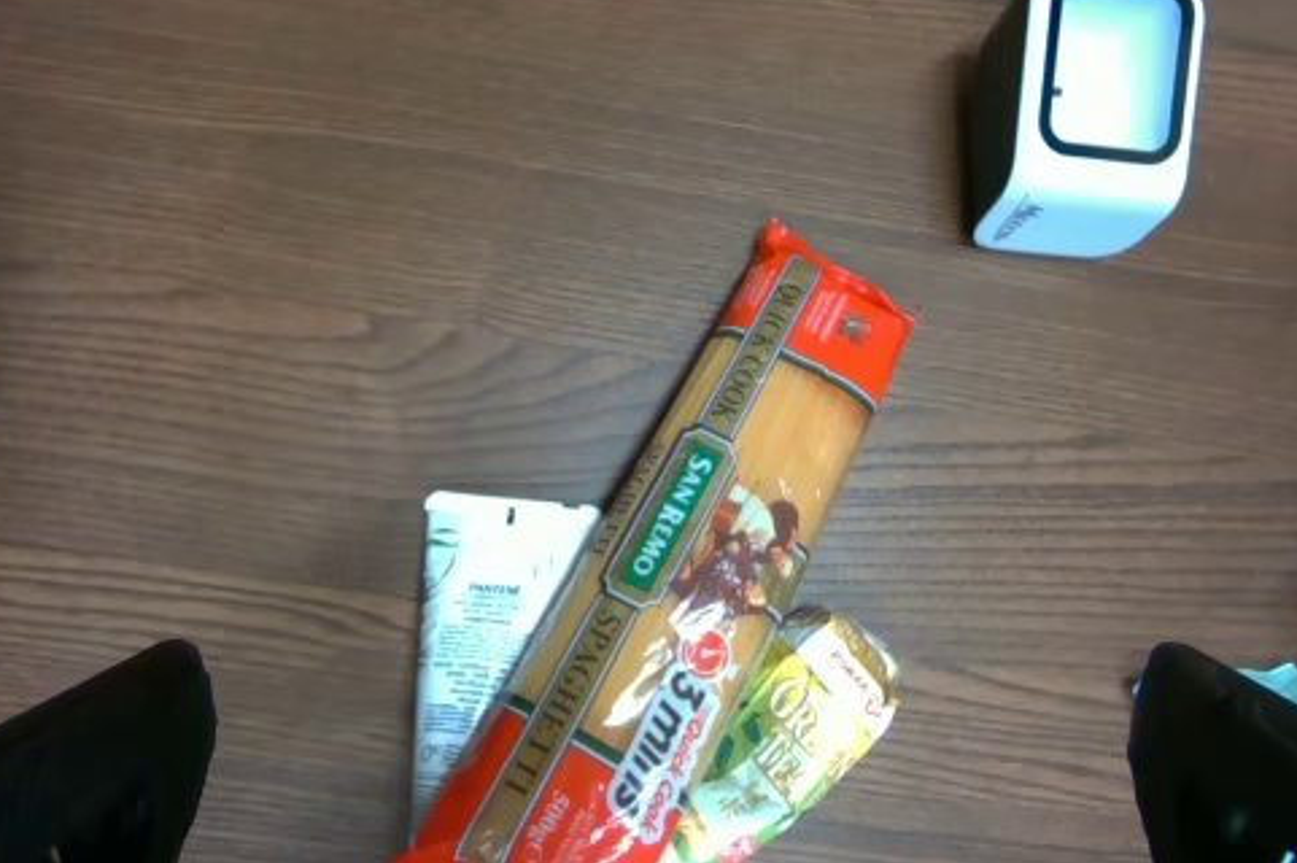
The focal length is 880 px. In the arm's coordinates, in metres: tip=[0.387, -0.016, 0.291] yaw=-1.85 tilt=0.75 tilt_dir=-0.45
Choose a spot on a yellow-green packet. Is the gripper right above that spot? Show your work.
Yellow-green packet: at (812, 716)
Spot straight below the gripper: (551, 648)
Gap right in the image ≈ 0.103 m
Gap up in the image ≈ -0.025 m
Image right, in the arm's axes = (cos(yaw), sin(yaw)) = (cos(-1.85), sin(-1.85)) = (-0.276, -0.961)
Image up, in the arm's axes = (-sin(yaw), cos(yaw)) = (0.961, -0.276)
Move = gap right × image right + gap up × image up = 0.103 × (-0.276, -0.961) + (-0.025) × (0.961, -0.276) = (-0.052, -0.092) m
Goal = tip + move = (0.387, -0.016) + (-0.052, -0.092) = (0.335, -0.108) m
Distance to move = √((-0.052)² + (-0.092)²) = 0.106 m
Lined up (within 0.02 m)? 0.106 ≥ 0.02, so no
